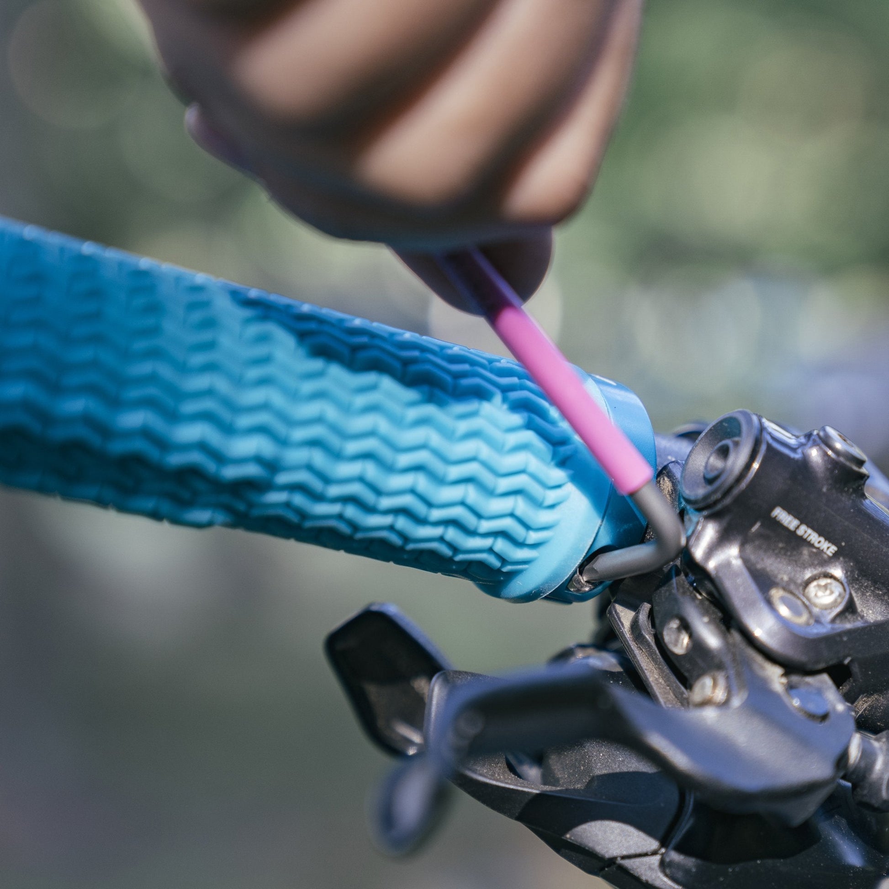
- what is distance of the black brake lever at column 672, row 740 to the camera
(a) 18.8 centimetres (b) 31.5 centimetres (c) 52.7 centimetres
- a
